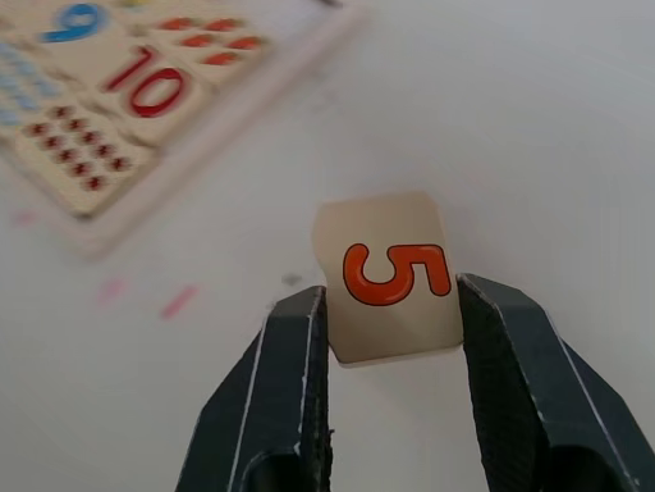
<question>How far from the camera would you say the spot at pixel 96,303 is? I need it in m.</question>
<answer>0.140 metres</answer>
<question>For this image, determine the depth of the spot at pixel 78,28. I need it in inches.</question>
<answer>6.8 inches</answer>
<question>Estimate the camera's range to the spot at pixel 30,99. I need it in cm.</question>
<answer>16.1 centimetres</answer>
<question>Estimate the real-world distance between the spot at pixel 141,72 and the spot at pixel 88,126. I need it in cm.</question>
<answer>2.5 centimetres</answer>
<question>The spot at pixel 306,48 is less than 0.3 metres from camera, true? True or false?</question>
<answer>true</answer>
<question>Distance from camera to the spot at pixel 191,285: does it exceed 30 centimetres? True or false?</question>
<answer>false</answer>
